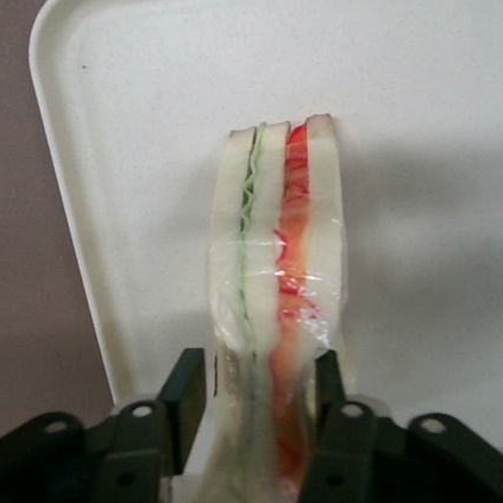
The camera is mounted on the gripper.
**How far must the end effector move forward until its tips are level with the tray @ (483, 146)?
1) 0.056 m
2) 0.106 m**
1) 0.056 m

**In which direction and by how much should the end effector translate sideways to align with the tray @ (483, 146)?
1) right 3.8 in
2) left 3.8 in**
1) right 3.8 in

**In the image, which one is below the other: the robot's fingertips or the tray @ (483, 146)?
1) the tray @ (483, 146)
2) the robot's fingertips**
2) the robot's fingertips

